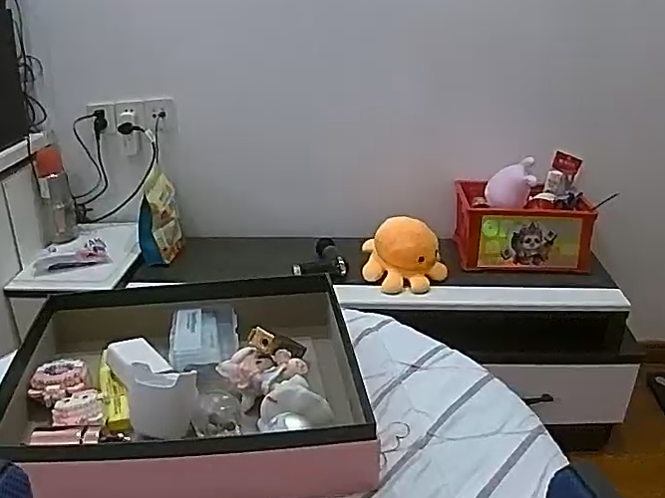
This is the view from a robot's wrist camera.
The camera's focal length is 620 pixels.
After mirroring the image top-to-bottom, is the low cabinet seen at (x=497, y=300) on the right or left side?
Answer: right
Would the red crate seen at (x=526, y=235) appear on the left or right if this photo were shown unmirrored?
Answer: right
